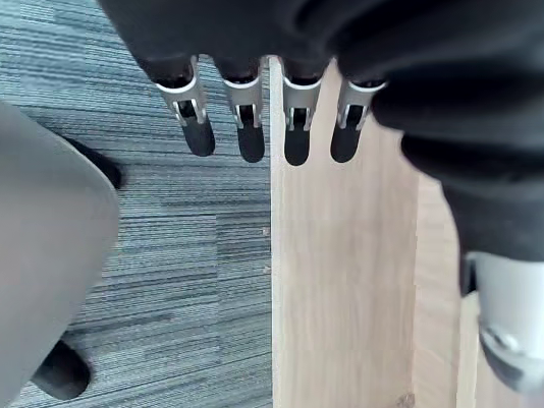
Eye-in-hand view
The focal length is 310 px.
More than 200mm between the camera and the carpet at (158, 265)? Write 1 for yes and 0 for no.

1

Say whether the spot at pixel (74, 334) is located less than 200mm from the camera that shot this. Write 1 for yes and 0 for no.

0

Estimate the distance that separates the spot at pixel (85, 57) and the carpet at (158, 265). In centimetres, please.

Looks like 37.0cm.

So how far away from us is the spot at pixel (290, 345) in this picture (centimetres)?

Somewhere near 63.8cm.

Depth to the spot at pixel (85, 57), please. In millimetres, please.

The depth is 531mm.

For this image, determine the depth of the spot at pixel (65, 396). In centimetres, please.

About 52.6cm from the camera.

